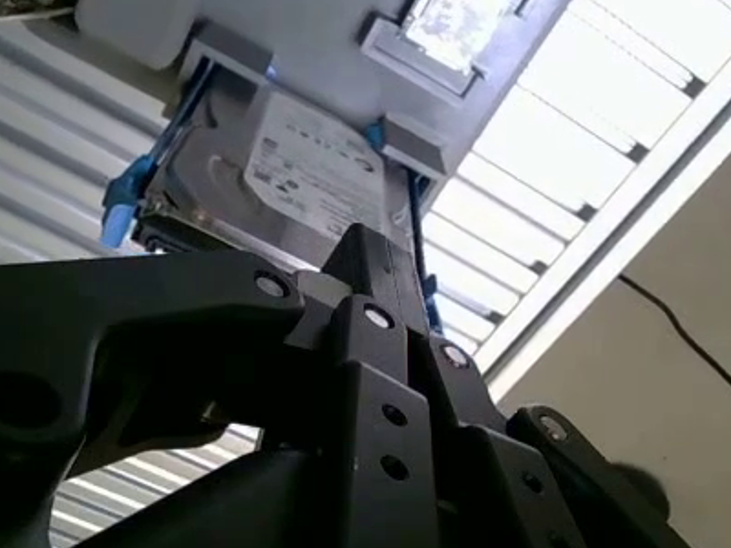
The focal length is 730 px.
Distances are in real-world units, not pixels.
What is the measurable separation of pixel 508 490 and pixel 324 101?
0.286m

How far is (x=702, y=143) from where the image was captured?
0.373m

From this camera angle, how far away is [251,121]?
292 mm

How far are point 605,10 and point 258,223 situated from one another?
207mm

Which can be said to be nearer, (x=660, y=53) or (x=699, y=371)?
(x=660, y=53)

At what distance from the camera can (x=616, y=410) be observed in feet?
4.977

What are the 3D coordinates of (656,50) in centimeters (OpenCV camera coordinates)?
(13.8, -10.6, 34.9)

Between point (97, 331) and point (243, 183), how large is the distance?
0.570ft

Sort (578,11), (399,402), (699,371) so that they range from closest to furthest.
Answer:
1. (399,402)
2. (578,11)
3. (699,371)

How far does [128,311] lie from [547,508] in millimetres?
57

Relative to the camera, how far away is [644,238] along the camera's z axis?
39.8 cm

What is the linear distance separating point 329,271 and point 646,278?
4.337ft

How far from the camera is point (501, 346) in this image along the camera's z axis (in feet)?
1.423

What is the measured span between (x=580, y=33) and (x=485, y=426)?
283 millimetres

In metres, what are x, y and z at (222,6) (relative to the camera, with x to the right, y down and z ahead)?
(-0.065, -0.121, 0.327)

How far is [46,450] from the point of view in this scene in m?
0.065

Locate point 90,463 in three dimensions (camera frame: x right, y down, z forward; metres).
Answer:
(-0.034, 0.024, 0.088)

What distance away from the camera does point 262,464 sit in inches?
3.28

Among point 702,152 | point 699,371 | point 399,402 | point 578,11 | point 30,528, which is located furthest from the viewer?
point 699,371

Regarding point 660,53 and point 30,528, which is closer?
point 30,528

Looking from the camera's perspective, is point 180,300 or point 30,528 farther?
point 180,300

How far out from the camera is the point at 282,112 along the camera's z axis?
0.317m

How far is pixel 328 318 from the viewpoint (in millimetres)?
121
